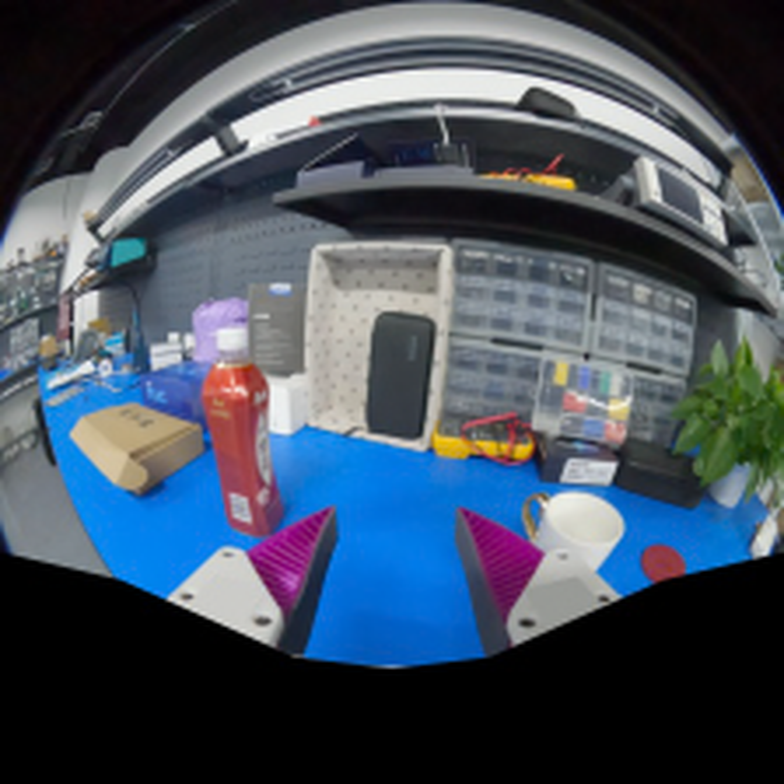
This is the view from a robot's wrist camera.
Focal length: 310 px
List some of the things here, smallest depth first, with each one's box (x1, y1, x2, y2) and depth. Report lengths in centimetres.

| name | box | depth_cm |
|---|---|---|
| red bottle | [203, 329, 284, 536] | 23.7 |
| white mug | [522, 490, 626, 570] | 24.9 |
| small black box | [536, 434, 620, 486] | 42.4 |
| black power bank | [368, 312, 434, 438] | 49.9 |
| gray box | [452, 242, 595, 354] | 51.5 |
| gray box | [438, 336, 542, 438] | 56.8 |
| beige fabric storage bin | [304, 242, 455, 452] | 58.0 |
| gray box | [248, 284, 308, 378] | 59.5 |
| purple plastic bag | [192, 298, 248, 364] | 63.7 |

